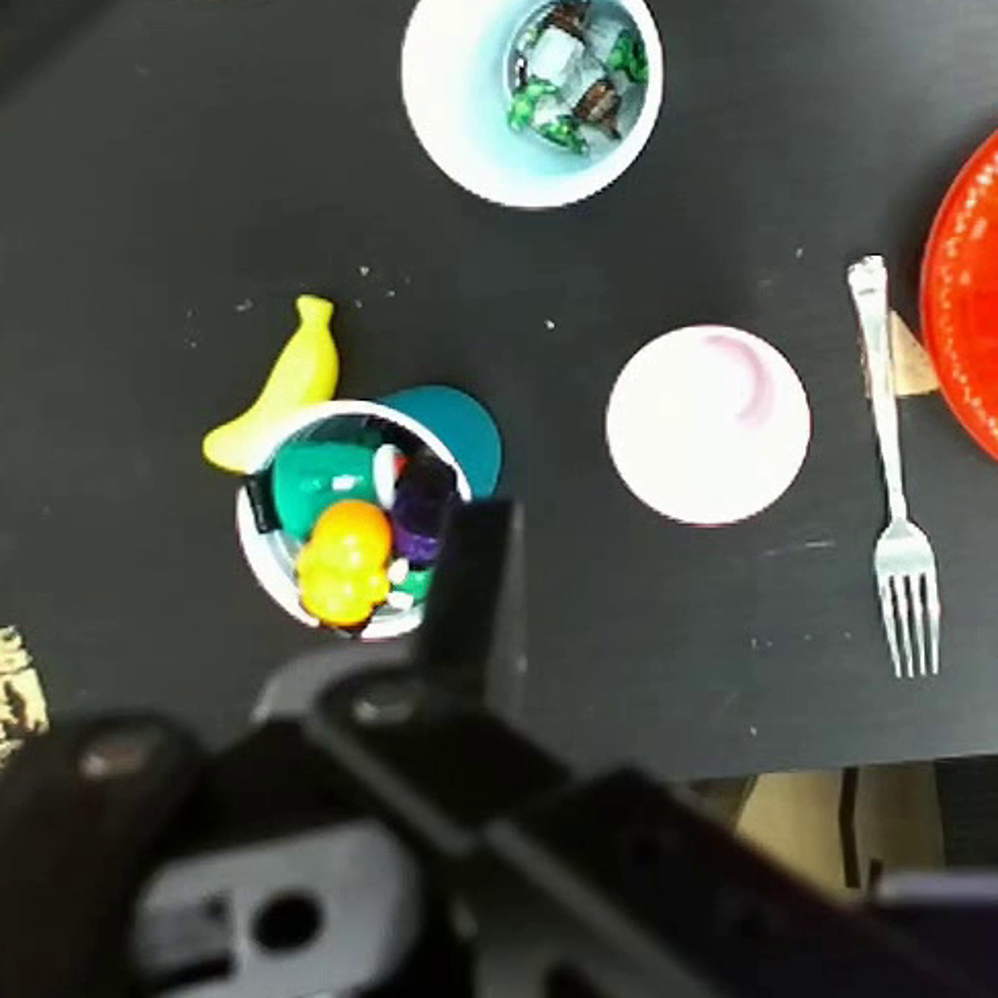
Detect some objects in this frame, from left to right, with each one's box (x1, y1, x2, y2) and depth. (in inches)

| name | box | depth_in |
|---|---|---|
| yellow plastic part | [202, 294, 337, 474] | 26.9 |
| orange toy fruit | [292, 499, 391, 630] | 22.5 |
| wrapped candy | [509, 80, 589, 153] | 25.3 |
| pink lid | [607, 325, 810, 526] | 24.9 |
| silver fork | [849, 256, 941, 677] | 27.2 |

